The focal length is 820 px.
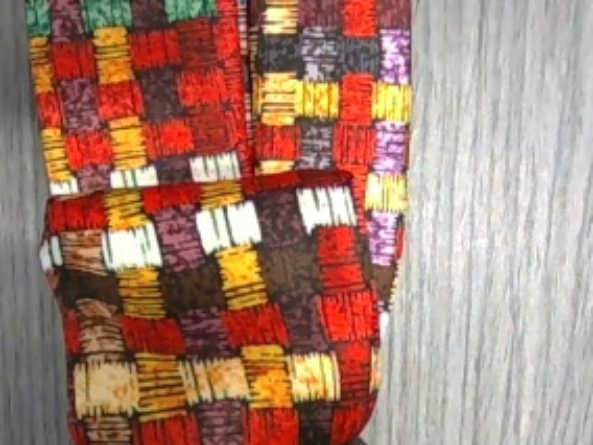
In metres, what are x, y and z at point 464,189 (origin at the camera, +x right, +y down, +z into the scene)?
(0.030, -0.006, 0.151)

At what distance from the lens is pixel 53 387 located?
14.6 cm

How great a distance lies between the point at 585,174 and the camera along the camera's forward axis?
15.3 centimetres

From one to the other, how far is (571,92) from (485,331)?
0.148 ft

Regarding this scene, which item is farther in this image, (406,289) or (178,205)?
(406,289)

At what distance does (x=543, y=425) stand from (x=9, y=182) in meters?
0.11

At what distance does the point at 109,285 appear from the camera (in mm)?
102

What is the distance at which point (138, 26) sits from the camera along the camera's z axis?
136 mm

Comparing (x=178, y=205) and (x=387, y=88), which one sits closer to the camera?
(x=178, y=205)

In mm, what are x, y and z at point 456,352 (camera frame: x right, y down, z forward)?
(30, 24, 153)

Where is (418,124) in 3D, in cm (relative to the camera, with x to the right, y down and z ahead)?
(2.1, -1.7, 15.0)

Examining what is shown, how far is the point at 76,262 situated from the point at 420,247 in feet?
0.23

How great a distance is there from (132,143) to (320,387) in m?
0.06

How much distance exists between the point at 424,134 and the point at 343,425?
6.4cm

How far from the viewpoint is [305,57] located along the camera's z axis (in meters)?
0.14

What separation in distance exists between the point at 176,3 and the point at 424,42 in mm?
44

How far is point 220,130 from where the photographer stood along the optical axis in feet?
0.45

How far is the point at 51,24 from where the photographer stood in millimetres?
135

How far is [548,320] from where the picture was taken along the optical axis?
0.15 metres

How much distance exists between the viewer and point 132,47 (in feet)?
0.45
